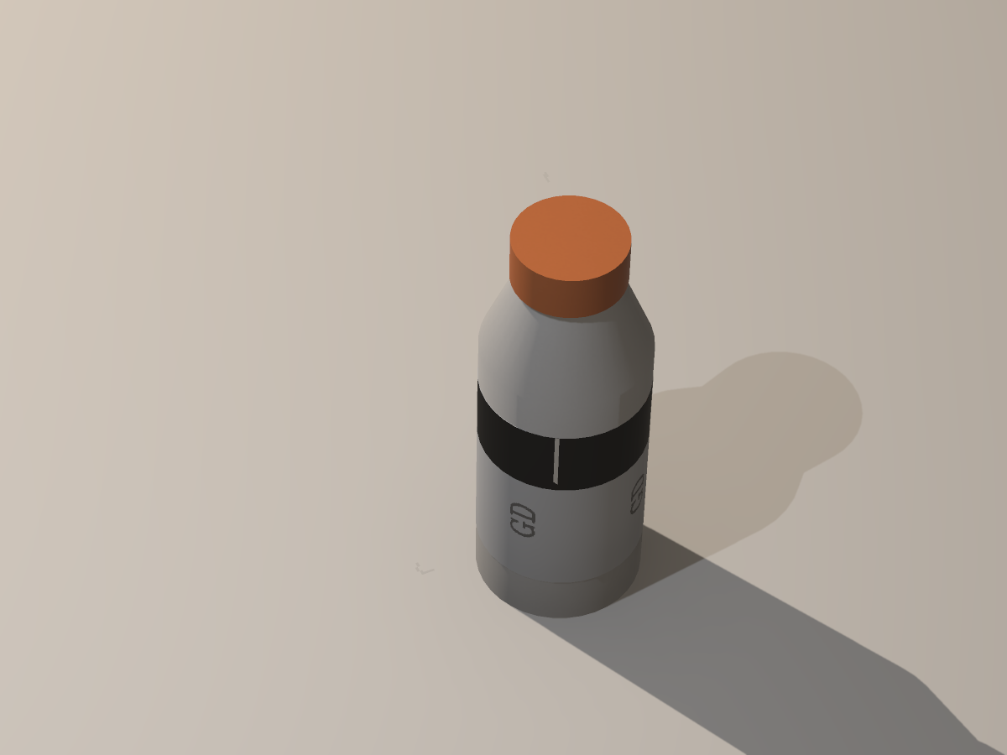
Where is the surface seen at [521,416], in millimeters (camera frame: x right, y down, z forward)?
(5, 10, 848)

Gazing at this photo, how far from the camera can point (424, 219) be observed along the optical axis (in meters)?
1.005

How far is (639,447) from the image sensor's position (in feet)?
2.847

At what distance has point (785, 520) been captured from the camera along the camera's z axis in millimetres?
927

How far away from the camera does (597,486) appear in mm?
865

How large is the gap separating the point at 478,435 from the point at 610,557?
50 mm

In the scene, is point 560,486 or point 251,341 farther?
point 251,341

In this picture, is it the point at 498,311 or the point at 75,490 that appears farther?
the point at 75,490

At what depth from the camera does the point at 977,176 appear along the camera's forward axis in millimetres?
1021

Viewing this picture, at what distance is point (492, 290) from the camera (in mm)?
985

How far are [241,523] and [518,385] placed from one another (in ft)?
0.386

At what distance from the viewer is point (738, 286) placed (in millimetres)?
988

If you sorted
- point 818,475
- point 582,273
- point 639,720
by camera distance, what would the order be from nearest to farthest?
point 582,273 < point 639,720 < point 818,475

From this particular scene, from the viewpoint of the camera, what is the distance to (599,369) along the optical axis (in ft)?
2.748

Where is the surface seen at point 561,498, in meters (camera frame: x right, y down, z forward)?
(0.015, 0.031, 0.866)

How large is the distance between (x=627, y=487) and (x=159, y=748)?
13.9 centimetres

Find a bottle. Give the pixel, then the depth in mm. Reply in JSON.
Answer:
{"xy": [563, 414], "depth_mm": 842}

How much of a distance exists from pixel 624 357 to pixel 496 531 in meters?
0.073
